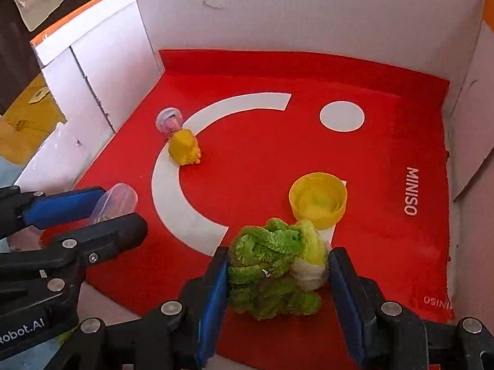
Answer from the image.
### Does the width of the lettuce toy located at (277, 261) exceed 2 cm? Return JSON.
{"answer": true}

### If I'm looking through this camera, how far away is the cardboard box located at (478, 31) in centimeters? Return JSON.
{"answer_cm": 12.8}

